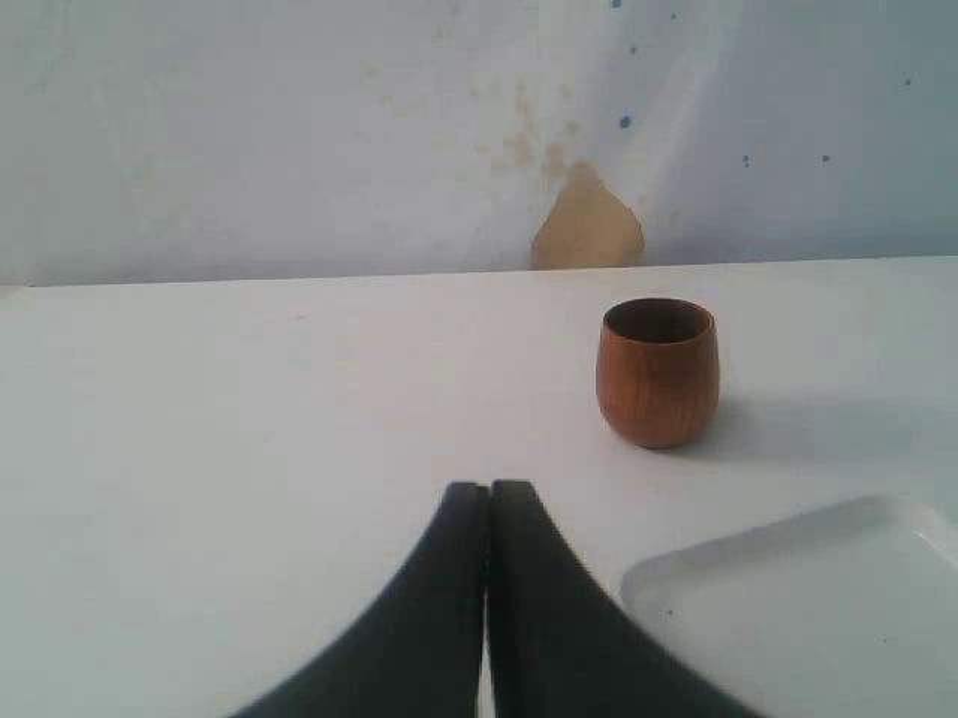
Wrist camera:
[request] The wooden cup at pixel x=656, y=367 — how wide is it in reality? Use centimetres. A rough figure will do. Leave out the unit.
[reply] 7
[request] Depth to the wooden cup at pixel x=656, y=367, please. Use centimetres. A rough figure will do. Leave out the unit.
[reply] 42
